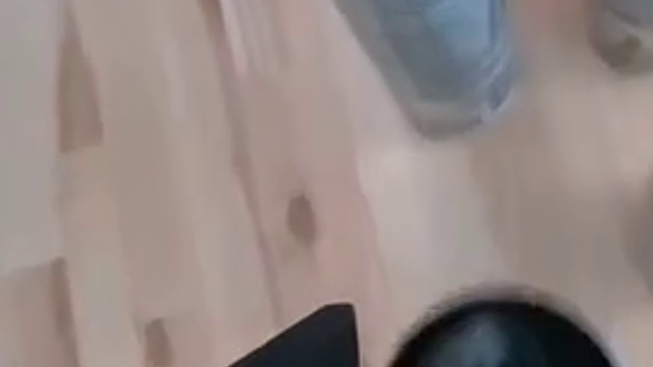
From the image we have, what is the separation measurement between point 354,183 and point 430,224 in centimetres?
17.4

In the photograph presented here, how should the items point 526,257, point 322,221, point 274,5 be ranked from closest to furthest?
point 526,257 < point 322,221 < point 274,5

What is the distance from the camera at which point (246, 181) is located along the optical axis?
1.721ft

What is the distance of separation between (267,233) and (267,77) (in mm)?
105

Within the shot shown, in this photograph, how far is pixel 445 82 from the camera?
0.901 ft

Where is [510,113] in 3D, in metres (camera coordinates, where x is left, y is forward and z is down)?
(-0.080, 0.333, -0.031)

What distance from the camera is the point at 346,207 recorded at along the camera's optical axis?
1.640 feet

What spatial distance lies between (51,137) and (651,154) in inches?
16.09

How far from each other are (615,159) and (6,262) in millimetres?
409

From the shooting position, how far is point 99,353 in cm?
52.5

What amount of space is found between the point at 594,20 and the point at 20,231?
1.338ft

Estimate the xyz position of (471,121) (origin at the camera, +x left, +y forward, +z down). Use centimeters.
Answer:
(-6.0, 31.8, -2.6)

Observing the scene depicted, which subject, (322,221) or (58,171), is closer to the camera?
(322,221)

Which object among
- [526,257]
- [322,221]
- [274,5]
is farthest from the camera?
[274,5]

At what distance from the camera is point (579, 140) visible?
0.321 metres

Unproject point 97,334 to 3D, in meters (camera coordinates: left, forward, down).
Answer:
(0.138, 0.528, 0.095)

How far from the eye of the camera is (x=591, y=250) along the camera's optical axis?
308 mm

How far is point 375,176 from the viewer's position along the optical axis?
344mm

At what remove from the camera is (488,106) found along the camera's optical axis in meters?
0.312

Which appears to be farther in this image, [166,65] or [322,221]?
[166,65]

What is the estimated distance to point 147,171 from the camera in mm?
546

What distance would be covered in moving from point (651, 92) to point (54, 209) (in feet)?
1.305

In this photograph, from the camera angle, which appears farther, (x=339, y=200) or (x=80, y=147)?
(x=80, y=147)
